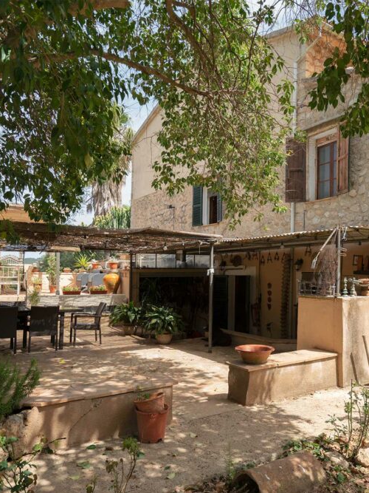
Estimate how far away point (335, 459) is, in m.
3.63
